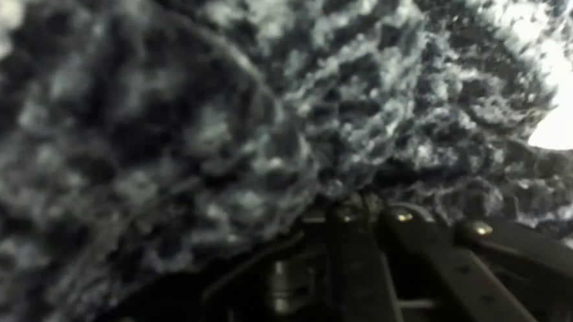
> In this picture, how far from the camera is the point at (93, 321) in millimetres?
86
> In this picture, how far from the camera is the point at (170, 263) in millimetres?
96
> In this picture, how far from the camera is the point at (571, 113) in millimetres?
260
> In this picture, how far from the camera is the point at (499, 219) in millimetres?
128
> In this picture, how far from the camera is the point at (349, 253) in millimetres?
105
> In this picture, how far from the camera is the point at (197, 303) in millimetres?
94
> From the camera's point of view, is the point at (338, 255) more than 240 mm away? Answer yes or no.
No
